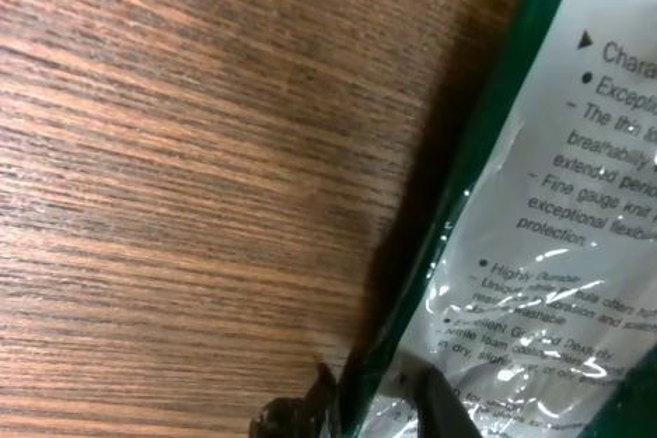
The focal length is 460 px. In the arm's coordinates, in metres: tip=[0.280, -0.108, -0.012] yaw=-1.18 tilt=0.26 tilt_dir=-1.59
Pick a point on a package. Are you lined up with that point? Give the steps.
Package: at (622, 272)
Where the gripper would land: (377, 396)
Gap right in the picture ≈ 0.046 m
Gap up in the picture ≈ 0.028 m
Picture right, in the arm's axes = (cos(yaw), sin(yaw)) = (cos(-1.18), sin(-1.18)) = (0.381, -0.925)
Picture up, in the arm's axes = (-sin(yaw), cos(yaw)) = (0.925, 0.381)
Move = gap right * picture right + gap up * picture up = 0.046 * (0.381, -0.925) + 0.028 * (0.925, 0.381) = (0.043, -0.032) m
Goal = tip + move = (0.280, -0.108) + (0.043, -0.032) = (0.323, -0.140) m
Distance to move = sqrt(0.043^2 + (-0.032)^2) = 0.054 m
Lined up (within 0.02 m)? 0.054 >= 0.02, so no
